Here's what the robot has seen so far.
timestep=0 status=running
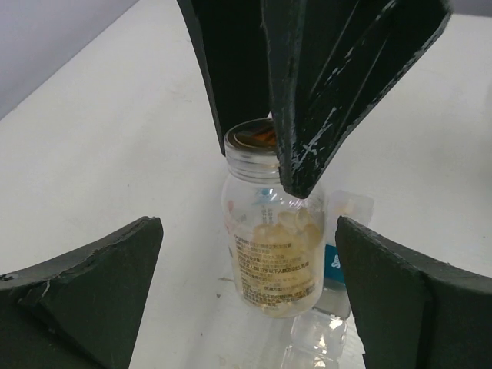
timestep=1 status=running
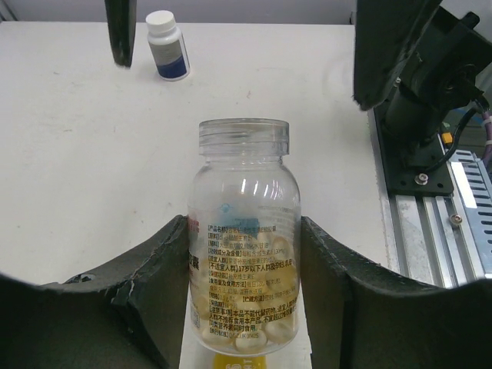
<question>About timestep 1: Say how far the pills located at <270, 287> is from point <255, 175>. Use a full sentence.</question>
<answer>The pills located at <270, 287> and point <255, 175> sit about 0.044m from each other.</answer>
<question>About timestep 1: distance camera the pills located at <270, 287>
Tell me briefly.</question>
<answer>The pills located at <270, 287> are at a depth of 0.117m.</answer>
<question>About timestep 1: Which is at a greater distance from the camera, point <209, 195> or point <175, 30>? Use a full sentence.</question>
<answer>As for point <209, 195> and point <175, 30>, the farther away is point <175, 30>.</answer>
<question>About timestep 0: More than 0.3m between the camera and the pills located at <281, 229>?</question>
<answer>No.</answer>
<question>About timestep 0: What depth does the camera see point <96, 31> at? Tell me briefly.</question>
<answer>The photo places point <96, 31> at a depth of 0.602m.</answer>
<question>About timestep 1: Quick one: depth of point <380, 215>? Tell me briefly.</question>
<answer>The camera's distance to point <380, 215> comes out to 0.323m.</answer>
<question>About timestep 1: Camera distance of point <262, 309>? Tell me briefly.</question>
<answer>The camera's distance to point <262, 309> comes out to 0.116m.</answer>
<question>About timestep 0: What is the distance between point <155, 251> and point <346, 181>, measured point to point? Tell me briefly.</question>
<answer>From point <155, 251> to point <346, 181> it is 0.238m.</answer>
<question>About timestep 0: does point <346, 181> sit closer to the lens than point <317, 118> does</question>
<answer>No.</answer>
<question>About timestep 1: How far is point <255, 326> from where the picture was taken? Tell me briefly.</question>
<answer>The estimated depth of point <255, 326> from the camera is 0.116m.</answer>
